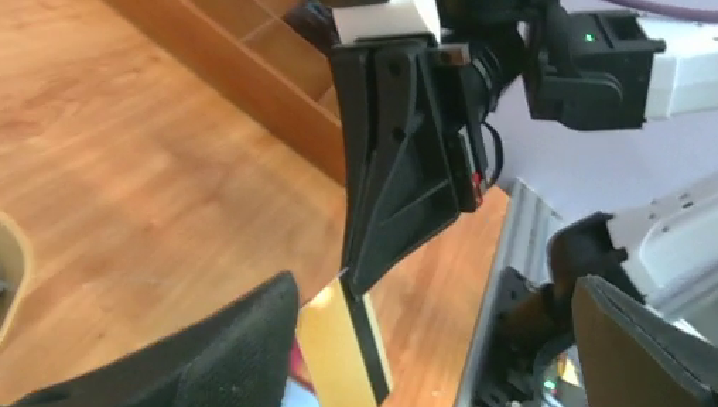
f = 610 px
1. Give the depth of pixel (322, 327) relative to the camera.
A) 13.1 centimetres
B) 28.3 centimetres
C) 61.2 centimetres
B
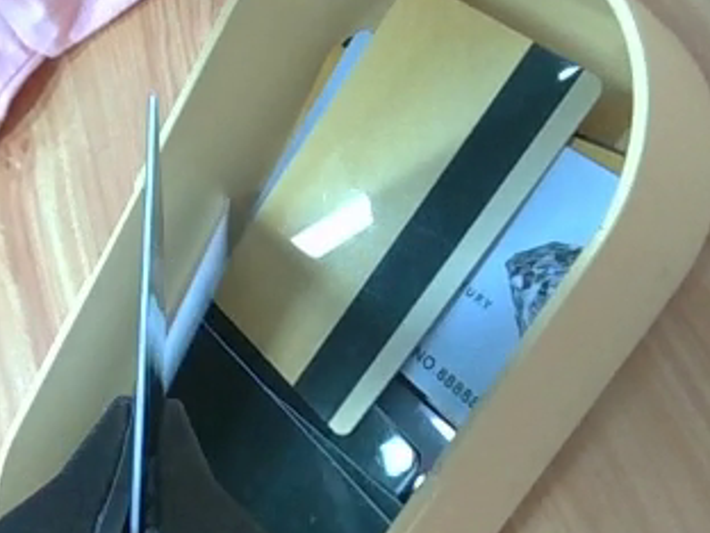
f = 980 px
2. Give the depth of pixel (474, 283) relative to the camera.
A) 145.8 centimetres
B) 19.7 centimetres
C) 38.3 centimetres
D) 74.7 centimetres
B
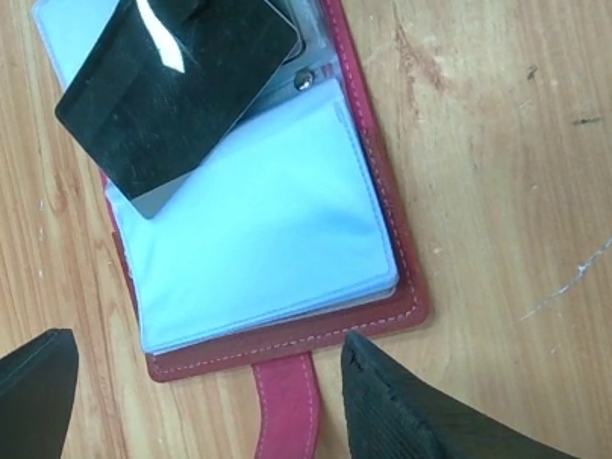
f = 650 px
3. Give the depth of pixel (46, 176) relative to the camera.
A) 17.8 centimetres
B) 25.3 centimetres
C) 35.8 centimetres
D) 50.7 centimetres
B
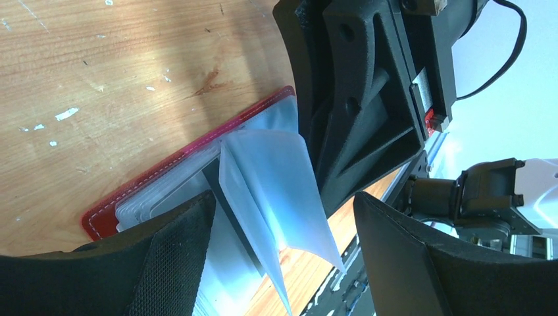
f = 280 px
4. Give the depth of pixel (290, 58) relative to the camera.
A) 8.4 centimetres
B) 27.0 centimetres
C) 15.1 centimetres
C
